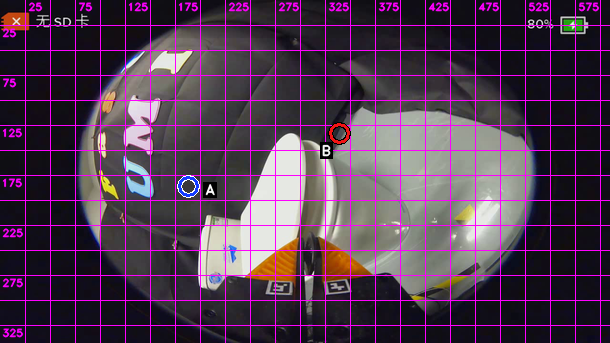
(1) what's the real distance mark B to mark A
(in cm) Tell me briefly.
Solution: Around 107.7 cm, point to point.
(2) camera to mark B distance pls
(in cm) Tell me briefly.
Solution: 96.1 cm from the camera.
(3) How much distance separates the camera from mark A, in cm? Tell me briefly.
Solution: Approximately 76.1 cm.
